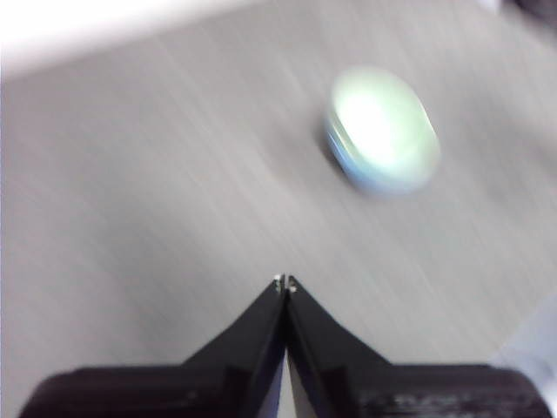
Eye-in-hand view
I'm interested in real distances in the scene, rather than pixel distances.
d(point (x=36, y=332), point (x=112, y=21)): 0.569 meters.
farther object (point (x=298, y=45) | point (x=143, y=212)): Point (x=298, y=45).
point (x=242, y=307) camera depth: 0.473 meters.
point (x=28, y=177) range from camera: 0.549 meters.
